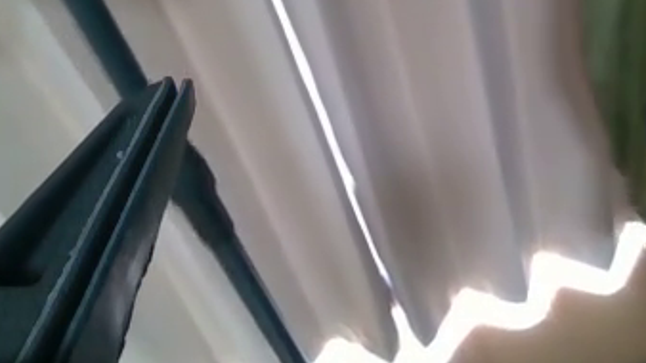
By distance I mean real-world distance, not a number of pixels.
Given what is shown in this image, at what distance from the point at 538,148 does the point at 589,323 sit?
459 mm

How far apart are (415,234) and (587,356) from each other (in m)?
0.444

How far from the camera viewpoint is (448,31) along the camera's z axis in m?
0.639

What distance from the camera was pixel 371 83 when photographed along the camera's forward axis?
666mm

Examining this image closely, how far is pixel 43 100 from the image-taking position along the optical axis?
603 mm

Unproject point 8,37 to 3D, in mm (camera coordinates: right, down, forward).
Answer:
(-274, -128, 557)

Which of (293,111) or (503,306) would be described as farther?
(503,306)

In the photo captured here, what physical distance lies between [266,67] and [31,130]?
0.232m

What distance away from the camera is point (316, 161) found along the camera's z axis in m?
0.729

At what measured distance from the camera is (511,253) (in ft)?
3.042

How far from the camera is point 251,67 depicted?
2.051 ft

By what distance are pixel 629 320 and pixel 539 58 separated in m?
0.608

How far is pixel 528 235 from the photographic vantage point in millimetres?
918

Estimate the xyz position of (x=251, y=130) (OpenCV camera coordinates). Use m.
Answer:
(-0.077, -0.057, 0.687)

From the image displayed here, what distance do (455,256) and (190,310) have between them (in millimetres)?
372

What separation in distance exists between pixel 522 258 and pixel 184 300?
1.625 feet

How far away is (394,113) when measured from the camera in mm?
701

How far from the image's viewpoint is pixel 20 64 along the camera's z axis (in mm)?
575

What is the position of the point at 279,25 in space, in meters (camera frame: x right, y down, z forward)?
(-0.041, -0.152, 0.598)
